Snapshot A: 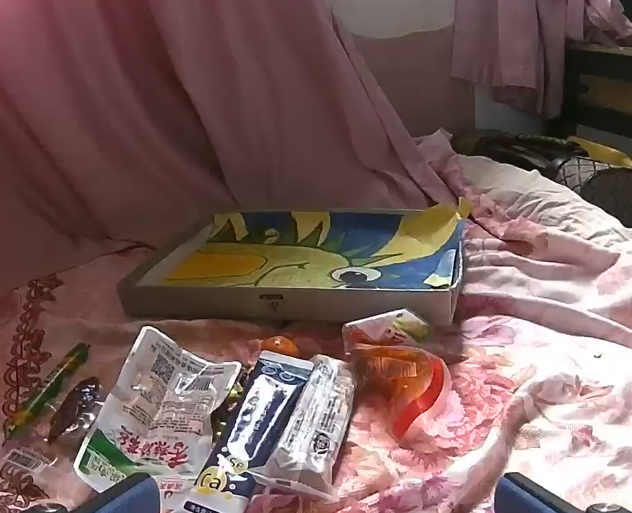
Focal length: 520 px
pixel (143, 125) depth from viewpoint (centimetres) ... 74
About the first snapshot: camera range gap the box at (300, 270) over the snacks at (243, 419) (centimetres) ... 25
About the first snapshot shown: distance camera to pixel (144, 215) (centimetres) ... 76
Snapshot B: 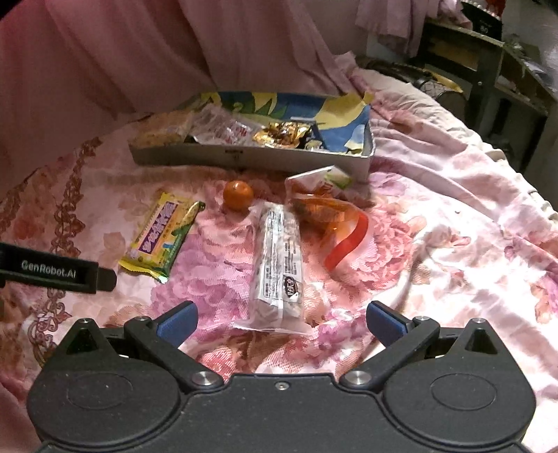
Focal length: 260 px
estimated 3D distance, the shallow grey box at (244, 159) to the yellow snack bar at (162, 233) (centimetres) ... 14
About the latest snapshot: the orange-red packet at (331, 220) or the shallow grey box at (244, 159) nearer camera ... orange-red packet
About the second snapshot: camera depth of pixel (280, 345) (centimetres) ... 19
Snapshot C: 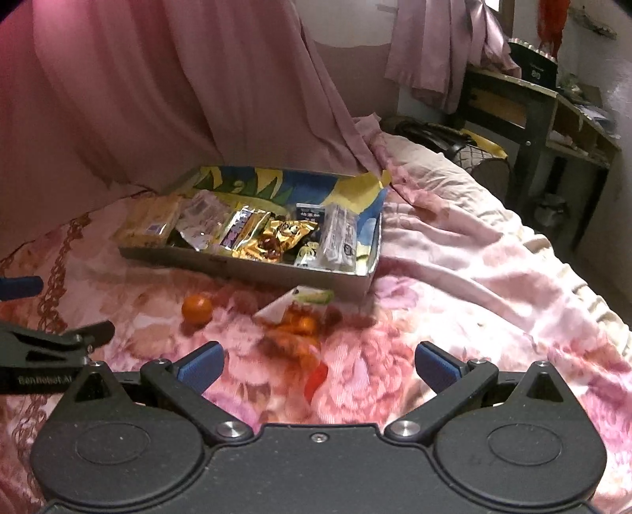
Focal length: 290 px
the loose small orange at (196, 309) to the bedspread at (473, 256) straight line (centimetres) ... 36
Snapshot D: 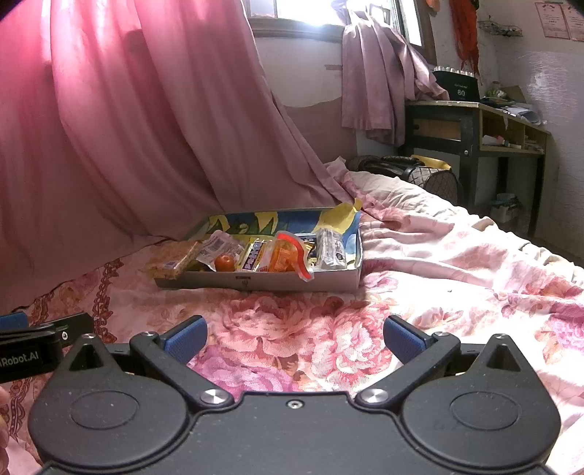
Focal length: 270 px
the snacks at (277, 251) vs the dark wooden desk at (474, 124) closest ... snacks
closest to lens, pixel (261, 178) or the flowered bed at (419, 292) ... flowered bed at (419, 292)
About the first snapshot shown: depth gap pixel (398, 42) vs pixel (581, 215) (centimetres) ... 33
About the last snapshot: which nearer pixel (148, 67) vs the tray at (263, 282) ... tray at (263, 282)
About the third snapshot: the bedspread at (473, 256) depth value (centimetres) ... 38
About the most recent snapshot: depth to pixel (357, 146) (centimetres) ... 92
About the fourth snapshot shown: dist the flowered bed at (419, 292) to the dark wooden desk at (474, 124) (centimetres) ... 65
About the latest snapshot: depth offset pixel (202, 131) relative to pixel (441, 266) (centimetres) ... 22
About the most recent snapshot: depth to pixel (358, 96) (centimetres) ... 81
